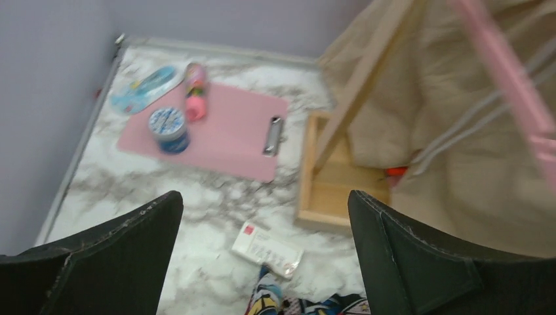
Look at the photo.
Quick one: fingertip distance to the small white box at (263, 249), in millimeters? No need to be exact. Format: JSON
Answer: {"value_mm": 338}
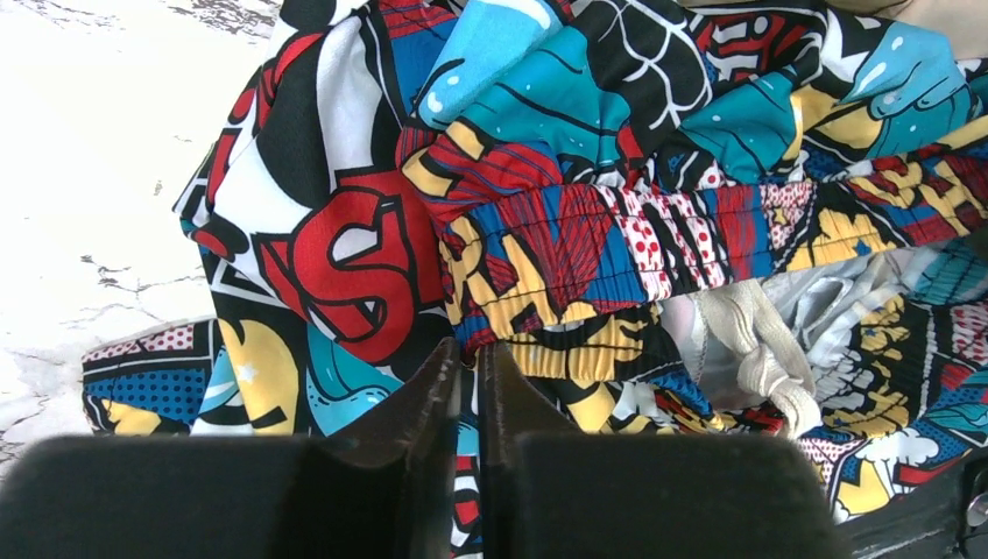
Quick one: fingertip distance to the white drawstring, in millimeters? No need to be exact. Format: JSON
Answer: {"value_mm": 131}
